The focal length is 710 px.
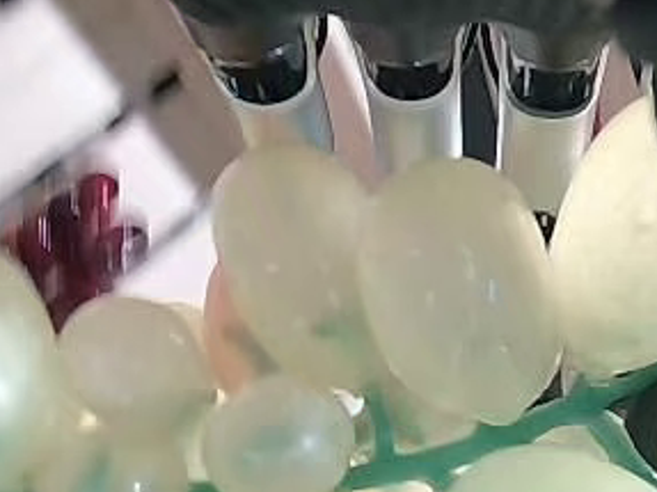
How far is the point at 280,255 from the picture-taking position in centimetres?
10.3

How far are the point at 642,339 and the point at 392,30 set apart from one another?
5.0 cm

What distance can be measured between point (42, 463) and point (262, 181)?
0.162ft

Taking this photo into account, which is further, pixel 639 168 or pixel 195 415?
pixel 195 415

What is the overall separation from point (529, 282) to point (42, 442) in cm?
7.0

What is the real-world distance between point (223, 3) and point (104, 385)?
55mm

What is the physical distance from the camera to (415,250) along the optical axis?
95 mm

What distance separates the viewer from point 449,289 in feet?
0.305

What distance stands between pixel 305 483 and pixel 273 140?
5.2 centimetres

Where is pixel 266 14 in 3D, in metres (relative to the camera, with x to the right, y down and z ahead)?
(-0.005, -0.022, 0.081)

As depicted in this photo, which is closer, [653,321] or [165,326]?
[653,321]

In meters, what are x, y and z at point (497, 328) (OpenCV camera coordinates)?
(0.022, 0.010, 0.092)

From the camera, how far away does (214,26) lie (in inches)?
3.72

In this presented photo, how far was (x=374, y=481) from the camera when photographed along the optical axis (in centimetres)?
10.4

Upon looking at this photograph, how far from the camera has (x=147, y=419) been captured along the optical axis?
0.353 feet

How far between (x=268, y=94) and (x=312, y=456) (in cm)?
5.6

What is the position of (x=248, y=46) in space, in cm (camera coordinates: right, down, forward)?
(-1.0, -2.6, 11.1)

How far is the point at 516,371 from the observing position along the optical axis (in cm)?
9.2

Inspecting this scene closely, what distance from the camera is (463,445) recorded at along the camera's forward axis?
0.325 feet

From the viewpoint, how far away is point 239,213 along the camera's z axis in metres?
0.108
